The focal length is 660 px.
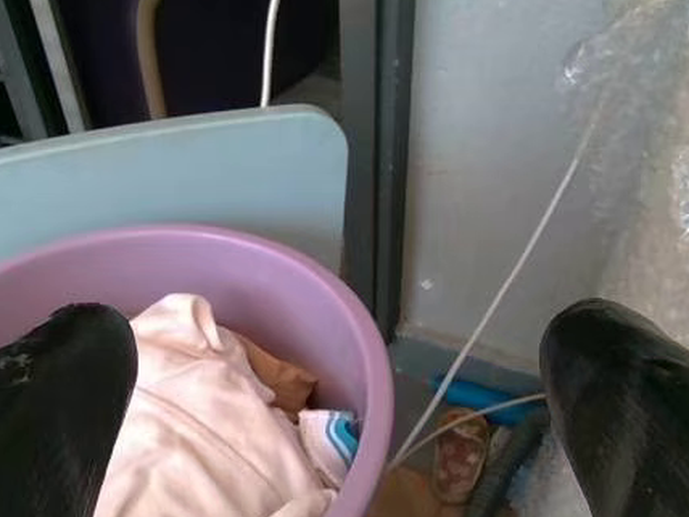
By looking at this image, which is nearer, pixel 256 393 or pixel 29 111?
pixel 256 393

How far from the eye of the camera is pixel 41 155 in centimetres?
47.5

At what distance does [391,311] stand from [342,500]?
0.770 metres

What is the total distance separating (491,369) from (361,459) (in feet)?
2.448

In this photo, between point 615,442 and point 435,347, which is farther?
point 435,347

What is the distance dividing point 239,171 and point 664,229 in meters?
0.331

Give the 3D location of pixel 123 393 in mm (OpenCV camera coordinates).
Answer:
(-34, 21, 97)

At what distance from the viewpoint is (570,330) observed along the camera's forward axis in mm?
100

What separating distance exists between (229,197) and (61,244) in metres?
0.134

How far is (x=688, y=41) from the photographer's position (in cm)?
24.8

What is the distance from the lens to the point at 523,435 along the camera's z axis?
0.986m

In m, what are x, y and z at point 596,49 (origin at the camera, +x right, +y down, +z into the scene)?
(0.099, -0.083, 0.274)

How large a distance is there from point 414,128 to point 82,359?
0.870 m

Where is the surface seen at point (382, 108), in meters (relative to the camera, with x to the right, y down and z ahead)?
(0.048, -0.198, 0.893)

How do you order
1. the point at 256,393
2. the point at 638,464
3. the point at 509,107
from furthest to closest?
the point at 509,107 > the point at 256,393 > the point at 638,464

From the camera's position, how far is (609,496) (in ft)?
0.278

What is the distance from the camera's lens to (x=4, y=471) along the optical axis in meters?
0.059

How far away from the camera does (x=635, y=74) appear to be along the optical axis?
0.268 m

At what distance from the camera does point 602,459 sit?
0.283 ft

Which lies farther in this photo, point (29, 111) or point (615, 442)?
point (29, 111)

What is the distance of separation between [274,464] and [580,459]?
281 mm

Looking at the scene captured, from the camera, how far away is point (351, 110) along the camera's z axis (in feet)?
2.973

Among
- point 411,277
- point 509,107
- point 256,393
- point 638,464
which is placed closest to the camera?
point 638,464
